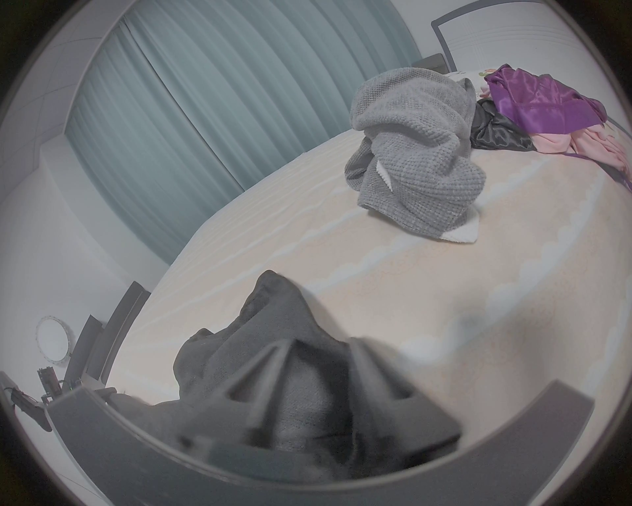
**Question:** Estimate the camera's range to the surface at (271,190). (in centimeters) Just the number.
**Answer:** 53.0

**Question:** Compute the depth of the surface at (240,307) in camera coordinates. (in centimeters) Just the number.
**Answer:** 17.7

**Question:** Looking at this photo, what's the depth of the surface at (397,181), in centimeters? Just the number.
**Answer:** 10.7

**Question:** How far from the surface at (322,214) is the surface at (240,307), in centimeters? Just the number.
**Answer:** 15.3

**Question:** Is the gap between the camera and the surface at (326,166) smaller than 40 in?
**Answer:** yes

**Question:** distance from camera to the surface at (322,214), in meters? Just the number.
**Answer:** 0.224

